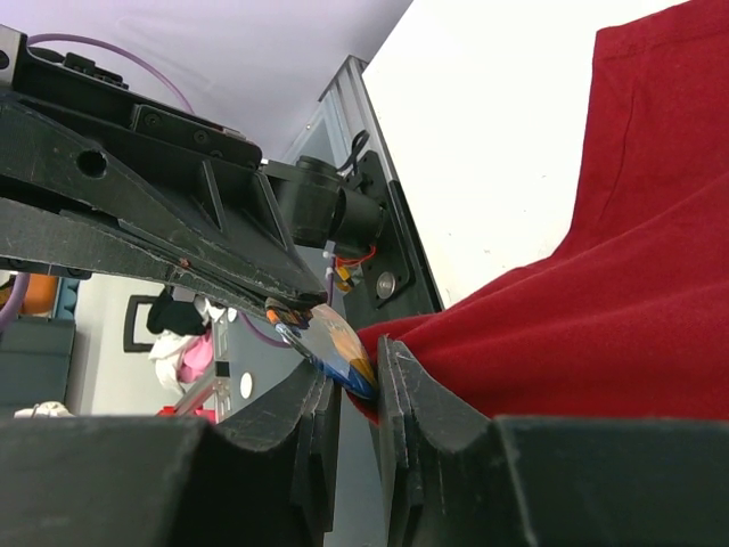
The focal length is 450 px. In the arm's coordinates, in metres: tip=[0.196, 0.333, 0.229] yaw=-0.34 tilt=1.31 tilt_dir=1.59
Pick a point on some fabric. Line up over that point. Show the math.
Fabric: at (639, 268)
Spot straight below the gripper: (353, 328)
Error right in the picture ≈ 0.020 m
Error up in the picture ≈ 0.053 m
Picture right, in the arm's axes = (cos(yaw), sin(yaw)) = (cos(-0.34), sin(-0.34)) = (0.943, -0.333)
Picture up, in the arm's axes = (-sin(yaw), cos(yaw)) = (0.333, 0.943)
Move = error right × picture right + error up × picture up = 0.020 × (0.943, -0.333) + 0.053 × (0.333, 0.943) = (0.037, 0.043) m
Goal = tip + move = (0.196, 0.333) + (0.037, 0.043) = (0.233, 0.376) m
Distance to move = √(0.037² + 0.043²) = 0.057 m
Lined up already (within 0.02 m)? 0.057 ≥ 0.02, so no
